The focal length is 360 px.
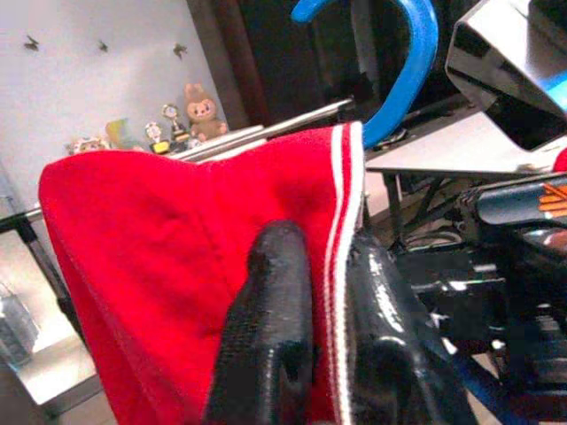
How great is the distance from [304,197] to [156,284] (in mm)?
63

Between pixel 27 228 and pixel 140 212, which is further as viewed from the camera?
pixel 27 228

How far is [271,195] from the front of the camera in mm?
97

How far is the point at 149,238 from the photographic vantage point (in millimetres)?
119

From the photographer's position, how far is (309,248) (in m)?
0.079

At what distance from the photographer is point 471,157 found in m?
0.902

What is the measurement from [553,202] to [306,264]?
0.093 meters

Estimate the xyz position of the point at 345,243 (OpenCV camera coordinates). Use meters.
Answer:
(0.012, 0.006, 0.071)

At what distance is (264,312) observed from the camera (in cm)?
6.1

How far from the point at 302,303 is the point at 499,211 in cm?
9.2

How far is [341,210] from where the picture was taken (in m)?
0.075

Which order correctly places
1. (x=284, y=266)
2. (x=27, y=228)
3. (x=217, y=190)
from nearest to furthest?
(x=284, y=266)
(x=217, y=190)
(x=27, y=228)

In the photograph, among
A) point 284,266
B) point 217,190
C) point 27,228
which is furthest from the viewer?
point 27,228

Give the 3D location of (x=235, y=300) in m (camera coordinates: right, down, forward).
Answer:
(-0.010, 0.016, 0.068)

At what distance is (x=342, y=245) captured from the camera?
0.071 meters

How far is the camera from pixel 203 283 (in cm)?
11.3

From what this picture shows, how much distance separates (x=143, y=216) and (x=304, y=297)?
77mm

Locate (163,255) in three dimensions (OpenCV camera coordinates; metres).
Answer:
(-0.040, 0.014, 0.117)

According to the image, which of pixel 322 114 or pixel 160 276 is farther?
pixel 322 114

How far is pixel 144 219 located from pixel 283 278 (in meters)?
0.071

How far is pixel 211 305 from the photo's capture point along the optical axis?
0.371ft
